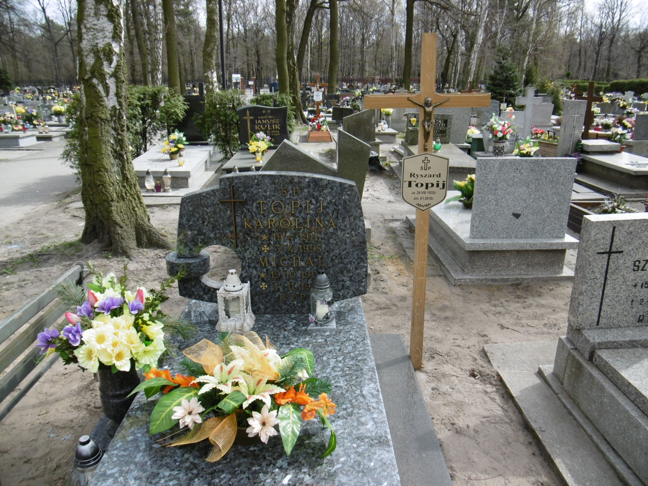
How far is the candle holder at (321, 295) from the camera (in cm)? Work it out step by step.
Opposite edges: (320, 269), (322, 328)
Actual size ≈ 30.3 cm
Size in pixels = √((322 - 320)² + (328 - 269)²) = 59 px
Focal length ≈ 520 px
Depth = focal length · actual size / size in pixels = 520 · 30.3 / 59 = 267.1 cm
